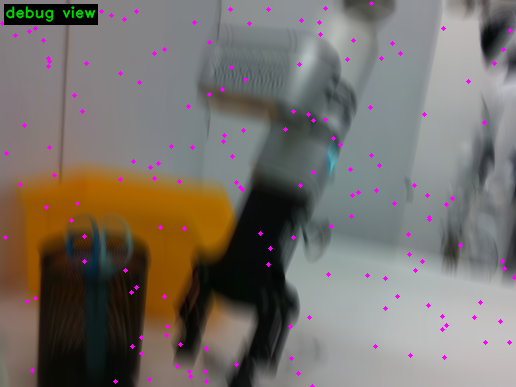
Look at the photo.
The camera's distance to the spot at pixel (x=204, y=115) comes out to 92.6 centimetres.
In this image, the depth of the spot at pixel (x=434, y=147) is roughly 250.0 centimetres.
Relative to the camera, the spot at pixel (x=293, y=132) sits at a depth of 33.9 centimetres.
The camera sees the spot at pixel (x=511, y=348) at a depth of 54.6 centimetres.
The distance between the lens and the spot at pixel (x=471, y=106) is 242.3 centimetres.
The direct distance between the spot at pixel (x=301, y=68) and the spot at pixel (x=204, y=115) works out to 64.5 centimetres.
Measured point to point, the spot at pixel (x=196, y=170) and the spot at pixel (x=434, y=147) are 187.5 centimetres apart.
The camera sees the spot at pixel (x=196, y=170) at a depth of 94.2 centimetres.
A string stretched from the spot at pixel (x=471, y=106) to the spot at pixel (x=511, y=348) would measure 212.1 centimetres.
